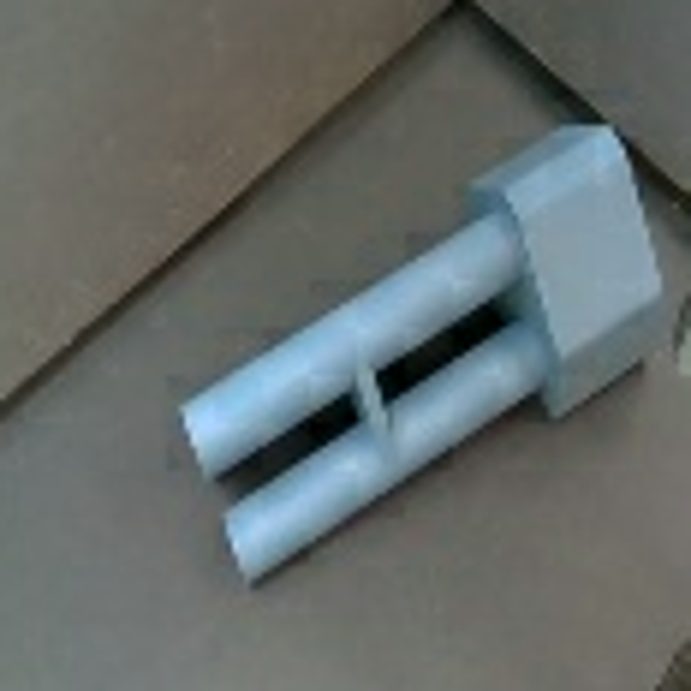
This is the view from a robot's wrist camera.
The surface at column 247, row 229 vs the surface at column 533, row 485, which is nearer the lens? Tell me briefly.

It's the surface at column 533, row 485.

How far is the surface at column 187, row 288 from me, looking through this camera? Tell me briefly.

0.357 metres from the camera.

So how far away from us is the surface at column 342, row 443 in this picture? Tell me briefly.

0.299 metres or so.

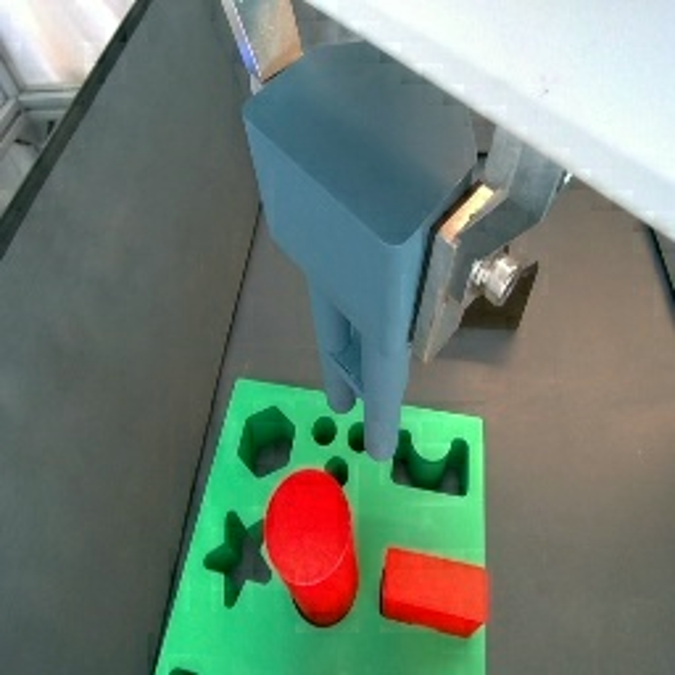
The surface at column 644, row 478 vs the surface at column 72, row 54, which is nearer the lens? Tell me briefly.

It's the surface at column 644, row 478.

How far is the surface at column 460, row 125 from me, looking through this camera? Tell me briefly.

0.127 metres from the camera.

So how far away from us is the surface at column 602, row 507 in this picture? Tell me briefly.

0.364 metres or so.

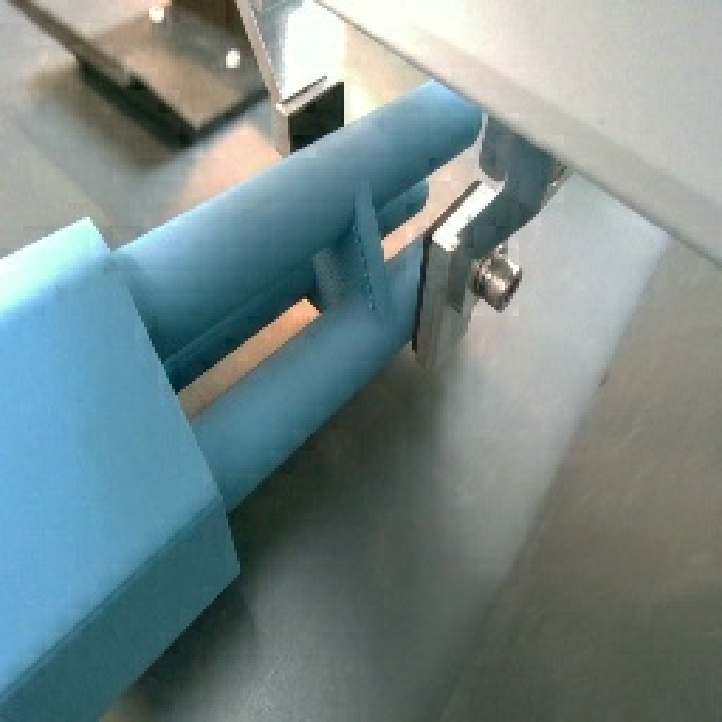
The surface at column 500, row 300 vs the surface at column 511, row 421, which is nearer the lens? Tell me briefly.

It's the surface at column 500, row 300.

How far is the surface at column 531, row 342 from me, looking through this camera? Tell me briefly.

0.165 metres from the camera.

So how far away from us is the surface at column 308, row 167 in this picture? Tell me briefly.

0.115 metres or so.

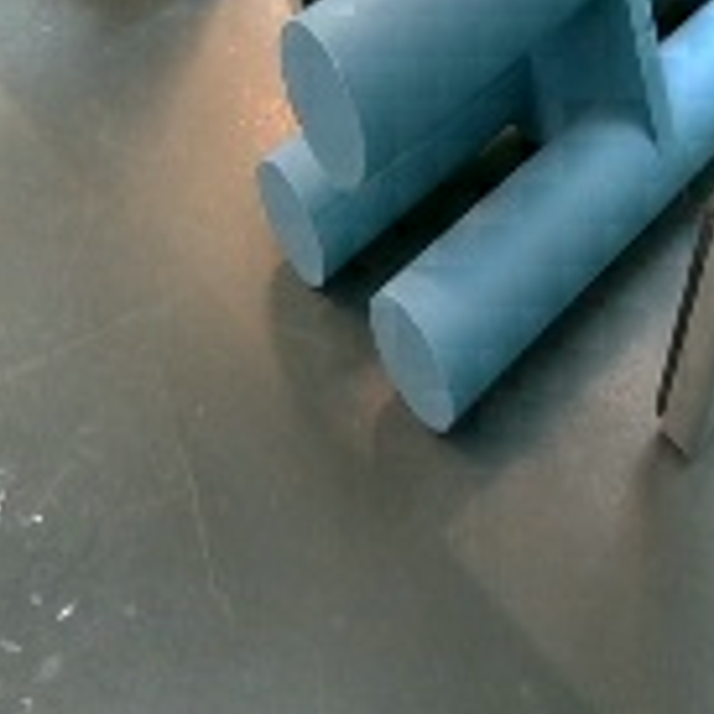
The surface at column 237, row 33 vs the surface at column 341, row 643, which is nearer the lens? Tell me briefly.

It's the surface at column 341, row 643.

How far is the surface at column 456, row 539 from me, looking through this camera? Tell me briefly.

0.119 metres from the camera.

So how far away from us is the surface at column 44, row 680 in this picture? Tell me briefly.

0.114 metres or so.

